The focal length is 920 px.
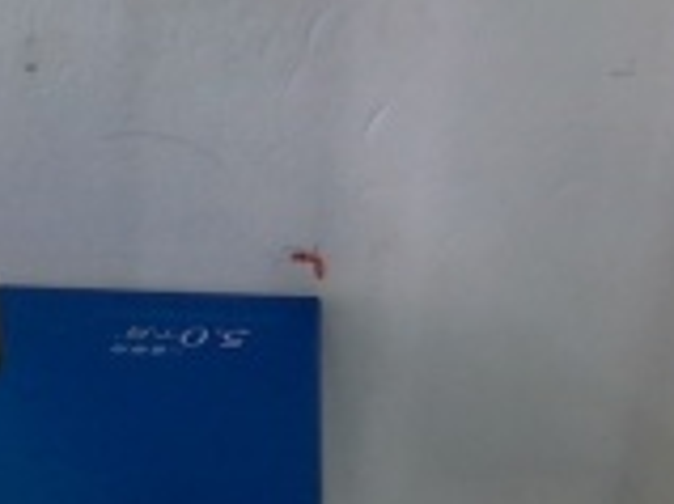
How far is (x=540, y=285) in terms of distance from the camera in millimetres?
271

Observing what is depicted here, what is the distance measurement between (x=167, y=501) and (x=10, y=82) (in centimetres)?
12.5

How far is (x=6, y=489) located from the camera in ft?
0.601

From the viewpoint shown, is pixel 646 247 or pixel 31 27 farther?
pixel 646 247

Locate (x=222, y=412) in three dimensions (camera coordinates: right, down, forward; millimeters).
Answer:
(-26, 36, 211)

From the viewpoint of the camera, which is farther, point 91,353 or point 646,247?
point 646,247

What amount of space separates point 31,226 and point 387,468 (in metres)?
0.129

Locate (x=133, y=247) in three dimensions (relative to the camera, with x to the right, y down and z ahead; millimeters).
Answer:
(-58, -2, 263)

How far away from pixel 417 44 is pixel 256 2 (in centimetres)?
4.4

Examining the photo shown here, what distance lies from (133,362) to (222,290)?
1.82 inches

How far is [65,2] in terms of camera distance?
237 millimetres

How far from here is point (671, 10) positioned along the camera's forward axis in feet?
0.795

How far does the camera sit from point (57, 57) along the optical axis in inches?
9.55

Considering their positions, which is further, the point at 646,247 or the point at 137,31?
the point at 646,247

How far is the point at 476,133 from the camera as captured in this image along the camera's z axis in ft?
0.831

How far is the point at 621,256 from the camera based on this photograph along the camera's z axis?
0.268 meters

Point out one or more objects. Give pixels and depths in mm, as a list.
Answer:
- carton (103, 484): 185 mm

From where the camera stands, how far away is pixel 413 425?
28.6 cm
